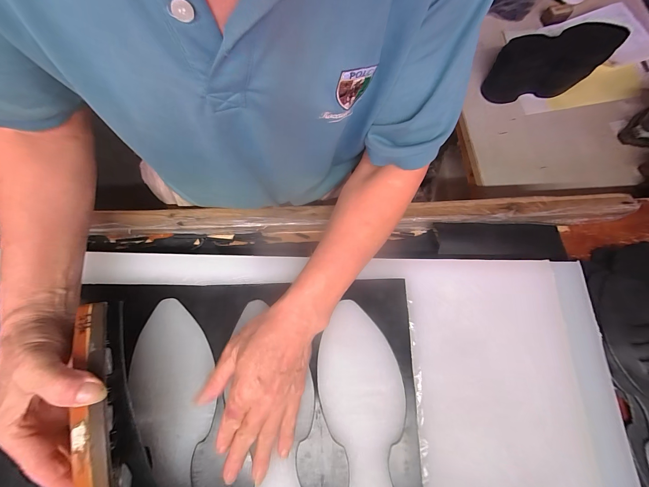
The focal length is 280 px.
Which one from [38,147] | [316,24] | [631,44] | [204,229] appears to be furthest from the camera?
[631,44]

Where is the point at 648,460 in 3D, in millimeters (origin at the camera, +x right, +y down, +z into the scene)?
(391, 262, 334)

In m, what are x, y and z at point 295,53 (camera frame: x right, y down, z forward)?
(-0.020, -0.131, 0.192)

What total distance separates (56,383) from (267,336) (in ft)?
0.527

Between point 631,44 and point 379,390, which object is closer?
point 379,390

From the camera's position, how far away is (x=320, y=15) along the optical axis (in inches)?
6.92

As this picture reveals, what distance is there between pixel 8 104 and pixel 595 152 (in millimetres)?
1116

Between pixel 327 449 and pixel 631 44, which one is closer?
pixel 327 449

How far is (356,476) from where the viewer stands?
297 millimetres

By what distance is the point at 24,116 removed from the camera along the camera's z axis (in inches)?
10.30

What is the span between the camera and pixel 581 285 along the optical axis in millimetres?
379

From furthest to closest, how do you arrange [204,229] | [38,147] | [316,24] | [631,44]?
1. [631,44]
2. [204,229]
3. [38,147]
4. [316,24]

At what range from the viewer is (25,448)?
22.1 cm

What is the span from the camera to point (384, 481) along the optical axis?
0.297 metres

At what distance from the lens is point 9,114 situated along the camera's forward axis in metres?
0.257

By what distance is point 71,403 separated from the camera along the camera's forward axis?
0.699 ft

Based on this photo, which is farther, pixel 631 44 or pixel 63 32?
pixel 631 44

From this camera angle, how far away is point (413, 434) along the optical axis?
0.308 m

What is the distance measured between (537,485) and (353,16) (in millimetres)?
474

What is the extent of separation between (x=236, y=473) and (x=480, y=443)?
264 millimetres

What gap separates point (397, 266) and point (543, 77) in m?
0.744

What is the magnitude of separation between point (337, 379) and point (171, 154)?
0.305 metres

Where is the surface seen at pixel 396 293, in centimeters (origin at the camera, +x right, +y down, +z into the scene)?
(9.2, 6.4, 35.4)
